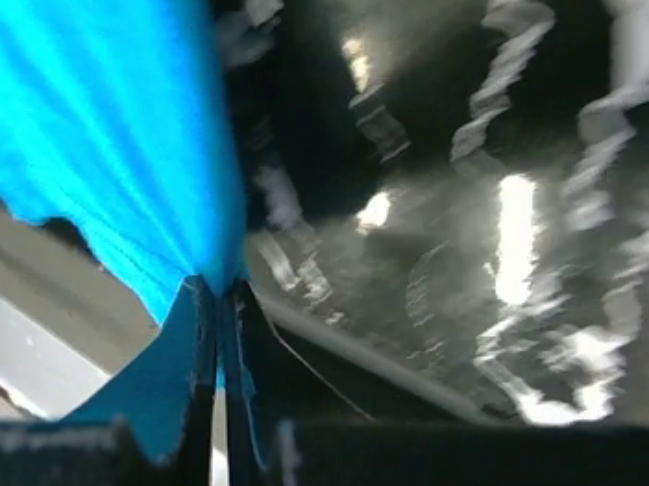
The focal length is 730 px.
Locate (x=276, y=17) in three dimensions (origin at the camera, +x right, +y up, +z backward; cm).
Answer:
(-0.8, 3.6, -11.3)

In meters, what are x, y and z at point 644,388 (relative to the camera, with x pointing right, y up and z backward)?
(0.052, -0.024, -0.127)

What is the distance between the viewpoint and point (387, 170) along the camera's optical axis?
125 millimetres

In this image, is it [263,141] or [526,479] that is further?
[263,141]

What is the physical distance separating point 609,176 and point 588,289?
2.4 centimetres

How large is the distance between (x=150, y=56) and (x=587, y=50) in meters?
0.074

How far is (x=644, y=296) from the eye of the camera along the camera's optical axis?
111 mm

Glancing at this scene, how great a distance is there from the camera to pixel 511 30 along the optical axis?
0.091m

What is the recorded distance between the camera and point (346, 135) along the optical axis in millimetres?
124

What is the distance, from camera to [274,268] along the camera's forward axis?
0.584 ft

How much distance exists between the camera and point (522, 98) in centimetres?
9.7

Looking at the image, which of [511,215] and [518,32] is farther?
[511,215]

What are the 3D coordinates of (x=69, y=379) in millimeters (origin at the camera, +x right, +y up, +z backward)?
(-174, -94, -483)

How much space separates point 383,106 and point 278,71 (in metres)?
0.021

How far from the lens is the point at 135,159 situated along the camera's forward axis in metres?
0.154

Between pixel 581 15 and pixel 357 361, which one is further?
pixel 357 361

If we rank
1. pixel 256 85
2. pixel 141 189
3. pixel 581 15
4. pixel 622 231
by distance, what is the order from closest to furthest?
pixel 581 15 < pixel 622 231 < pixel 256 85 < pixel 141 189

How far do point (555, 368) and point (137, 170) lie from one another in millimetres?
93

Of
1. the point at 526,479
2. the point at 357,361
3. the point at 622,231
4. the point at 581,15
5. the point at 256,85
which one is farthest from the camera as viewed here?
the point at 357,361

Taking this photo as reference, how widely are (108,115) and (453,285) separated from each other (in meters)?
0.079

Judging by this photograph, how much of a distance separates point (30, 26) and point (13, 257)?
213 millimetres

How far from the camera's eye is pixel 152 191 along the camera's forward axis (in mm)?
156

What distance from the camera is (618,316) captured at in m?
0.118
